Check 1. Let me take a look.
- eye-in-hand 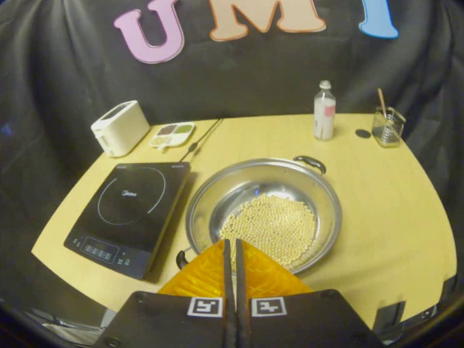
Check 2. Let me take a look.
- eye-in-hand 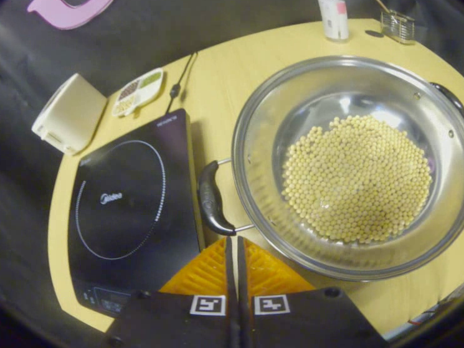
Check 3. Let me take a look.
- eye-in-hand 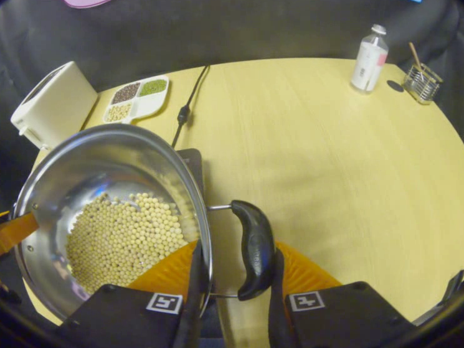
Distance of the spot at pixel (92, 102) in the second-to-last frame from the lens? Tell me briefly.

I'd estimate 435 mm.

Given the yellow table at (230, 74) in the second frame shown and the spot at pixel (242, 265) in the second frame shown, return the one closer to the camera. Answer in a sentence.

The closer one is the spot at pixel (242, 265) in the second frame shown.

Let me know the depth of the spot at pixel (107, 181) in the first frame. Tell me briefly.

Somewhere near 492 mm.

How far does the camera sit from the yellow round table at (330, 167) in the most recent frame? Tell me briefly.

Roughly 286 mm from the viewpoint.

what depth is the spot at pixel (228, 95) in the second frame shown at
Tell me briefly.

It's 349 mm away.

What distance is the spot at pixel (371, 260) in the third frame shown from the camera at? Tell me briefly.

Roughly 207 mm.

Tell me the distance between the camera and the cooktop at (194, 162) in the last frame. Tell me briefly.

Estimated at 246 mm.

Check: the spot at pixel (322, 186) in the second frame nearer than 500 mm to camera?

Yes.

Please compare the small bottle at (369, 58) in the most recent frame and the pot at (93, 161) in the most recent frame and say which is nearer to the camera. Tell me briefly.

It's the pot.

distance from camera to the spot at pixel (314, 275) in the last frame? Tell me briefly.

Approximately 93 mm.

